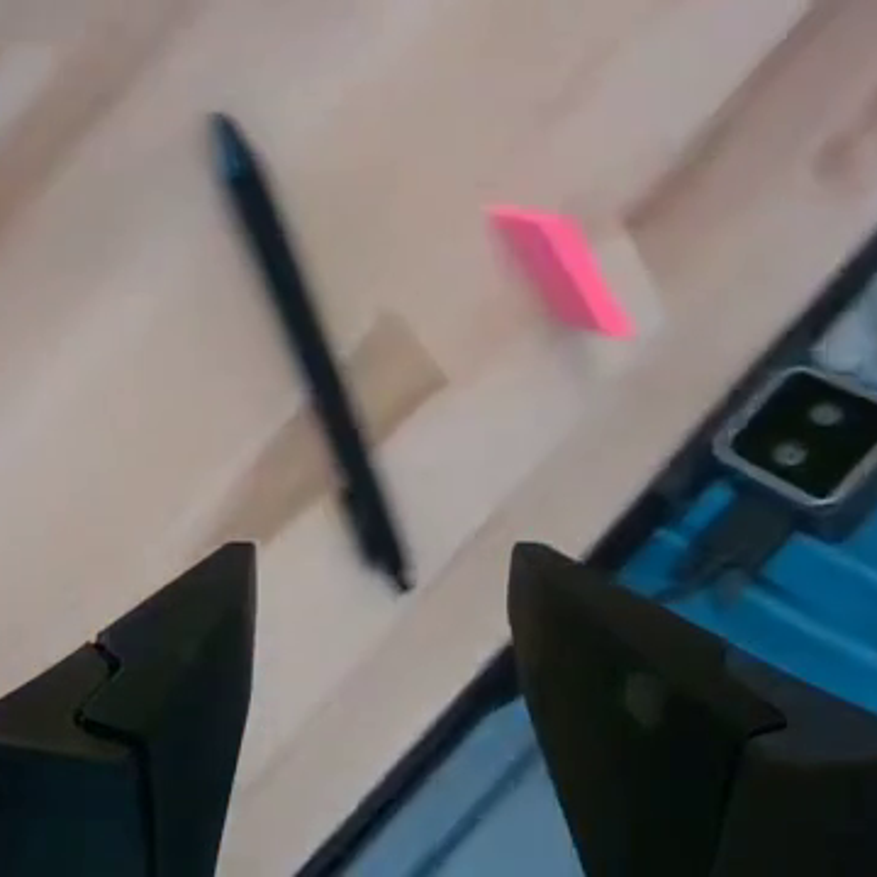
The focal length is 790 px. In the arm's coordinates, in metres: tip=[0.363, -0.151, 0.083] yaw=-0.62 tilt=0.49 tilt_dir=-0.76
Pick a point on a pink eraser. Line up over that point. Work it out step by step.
Pink eraser: pixel (544, 235)
Where the gripper would land: (170, 374)
Offset right in the picture ≈ 0.099 m
Offset up in the picture ≈ 0.029 m
Picture right, in the arm's axes = (cos(yaw), sin(yaw)) = (cos(-0.62), sin(-0.62)) = (0.814, -0.581)
Picture up, in the arm's axes = (-sin(yaw), cos(yaw)) = (0.581, 0.814)
Move = offset right × picture right + offset up × picture up = 0.099 × (0.814, -0.581) + 0.029 × (0.581, 0.814) = (0.097, -0.034) m
Goal = tip + move = (0.363, -0.151) + (0.097, -0.034) = (0.460, -0.185) m
Length of the move = √(0.097² + (-0.034)²) = 0.103 m
Lined up already (within 0.02 m)? 0.103 ≥ 0.02, so no
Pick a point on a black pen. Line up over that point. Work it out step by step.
Black pen: pixel (239, 174)
Where the gripper would land: (170, 374)
Offset right in the picture ≈ 0.019 m
Offset up in the picture ≈ 0.046 m
Picture right, in the arm's axes = (cos(yaw), sin(yaw)) = (cos(-0.62), sin(-0.62)) = (0.814, -0.581)
Picture up, in the arm's axes = (-sin(yaw), cos(yaw)) = (0.581, 0.814)
Move = offset right × picture right + offset up × picture up = 0.019 × (0.814, -0.581) + 0.046 × (0.581, 0.814) = (0.042, 0.026) m
Goal = tip + move = (0.363, -0.151) + (0.042, 0.026) = (0.405, -0.125) m
Length of the move = √(0.042² + 0.026²) = 0.049 m
Lined up already (within 0.02 m)? 0.049 ≥ 0.02, so no
